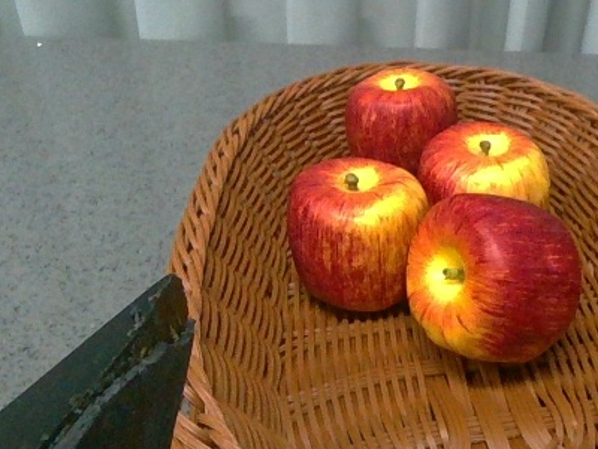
1. Let's figure out how wide the red-yellow apple at x=494, y=277 is. Roughly is fine.
Approx. 69 millimeters
